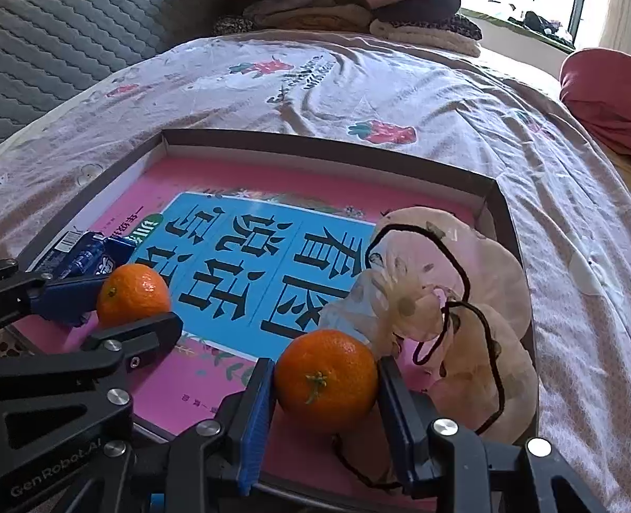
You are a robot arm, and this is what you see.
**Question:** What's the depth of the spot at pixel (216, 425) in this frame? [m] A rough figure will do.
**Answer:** The depth of the spot at pixel (216, 425) is 0.07 m.

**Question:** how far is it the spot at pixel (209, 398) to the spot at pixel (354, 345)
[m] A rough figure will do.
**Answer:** Taking depth into account, the spot at pixel (209, 398) and the spot at pixel (354, 345) are 0.07 m apart.

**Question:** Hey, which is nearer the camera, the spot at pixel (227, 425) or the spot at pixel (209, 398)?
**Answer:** When the spot at pixel (227, 425) and the spot at pixel (209, 398) are compared by distance to the camera, the closer is the spot at pixel (227, 425).

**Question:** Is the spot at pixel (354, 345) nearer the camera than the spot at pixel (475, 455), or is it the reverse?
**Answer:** Out of the spot at pixel (354, 345) and the spot at pixel (475, 455), closest to the camera is the spot at pixel (475, 455).

